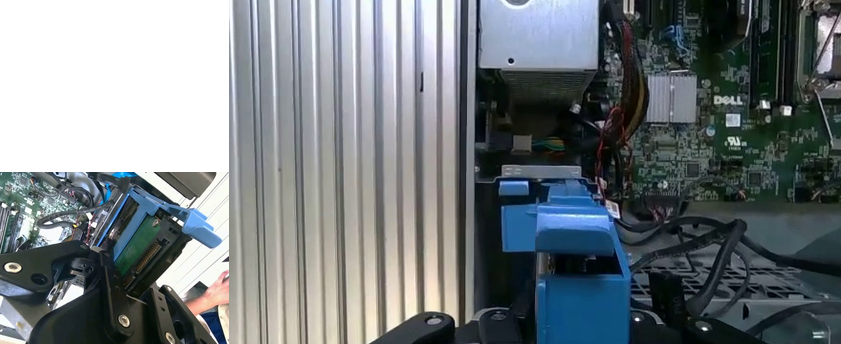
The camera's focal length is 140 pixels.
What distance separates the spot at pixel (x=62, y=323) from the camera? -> 6 centimeters.
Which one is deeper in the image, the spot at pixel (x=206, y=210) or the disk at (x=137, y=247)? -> The spot at pixel (x=206, y=210).
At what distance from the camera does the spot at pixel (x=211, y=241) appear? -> 8 centimeters.
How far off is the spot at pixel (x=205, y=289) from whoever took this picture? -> 62 centimeters.
